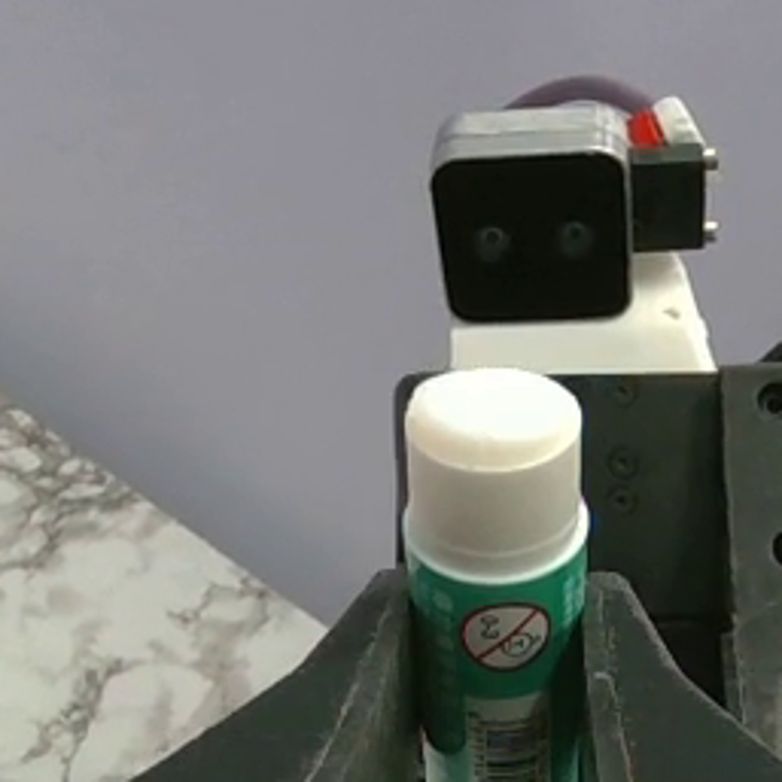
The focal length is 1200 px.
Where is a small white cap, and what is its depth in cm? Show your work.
Pixel: (491, 433)
Edge pixels: (494, 369), (494, 576)
Span in pixels = 576 − 369 = 207 px
Real span ≈ 2.1 cm
Distance = focal length × real span ÷ span in pixels = 1200 × 2.1 ÷ 207 = 12.2 cm
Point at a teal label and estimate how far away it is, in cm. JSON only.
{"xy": [497, 655], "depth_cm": 12.9}
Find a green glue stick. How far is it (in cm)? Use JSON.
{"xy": [497, 518], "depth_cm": 11.8}
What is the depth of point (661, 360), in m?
0.253
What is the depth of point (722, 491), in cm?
23.0
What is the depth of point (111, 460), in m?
0.857
